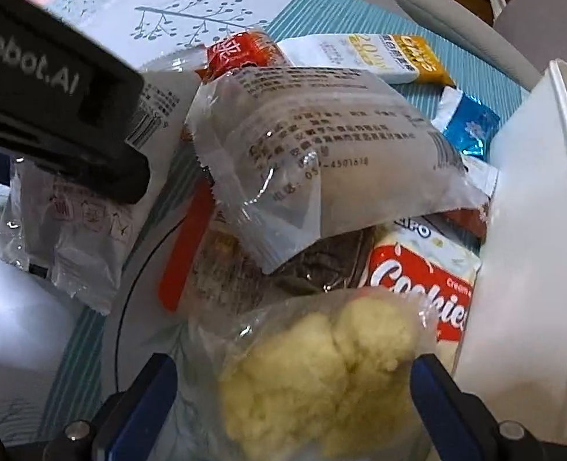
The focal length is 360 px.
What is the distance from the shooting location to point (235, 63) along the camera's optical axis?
0.169 meters

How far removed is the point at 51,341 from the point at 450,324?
0.188 metres

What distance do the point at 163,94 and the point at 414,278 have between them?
0.453 ft

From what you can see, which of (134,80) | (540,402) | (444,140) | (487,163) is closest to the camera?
(134,80)

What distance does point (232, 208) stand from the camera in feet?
0.406

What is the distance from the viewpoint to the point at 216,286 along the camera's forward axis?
153mm

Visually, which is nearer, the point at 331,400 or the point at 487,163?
the point at 331,400

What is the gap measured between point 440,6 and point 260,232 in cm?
32.1

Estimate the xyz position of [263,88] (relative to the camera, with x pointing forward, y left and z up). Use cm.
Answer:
(13.5, 0.8, 5.8)

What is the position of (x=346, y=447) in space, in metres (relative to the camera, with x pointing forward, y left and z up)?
(0.110, -0.023, -0.078)

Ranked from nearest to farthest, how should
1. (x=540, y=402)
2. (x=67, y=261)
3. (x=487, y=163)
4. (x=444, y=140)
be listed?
(x=540, y=402)
(x=67, y=261)
(x=444, y=140)
(x=487, y=163)

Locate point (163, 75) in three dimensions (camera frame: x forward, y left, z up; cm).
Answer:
(13.8, 5.2, 6.8)

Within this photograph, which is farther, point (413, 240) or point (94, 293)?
point (413, 240)

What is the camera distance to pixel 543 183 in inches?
5.44

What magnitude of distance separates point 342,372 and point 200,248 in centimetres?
8.4

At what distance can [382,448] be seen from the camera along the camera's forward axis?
4.47 inches

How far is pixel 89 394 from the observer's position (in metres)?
0.124

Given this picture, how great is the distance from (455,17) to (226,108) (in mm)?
292

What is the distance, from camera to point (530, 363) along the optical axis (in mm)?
101

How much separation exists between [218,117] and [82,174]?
63mm

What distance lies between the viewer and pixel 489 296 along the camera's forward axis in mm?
152

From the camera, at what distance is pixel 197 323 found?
14.6cm

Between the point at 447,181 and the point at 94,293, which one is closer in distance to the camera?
the point at 94,293
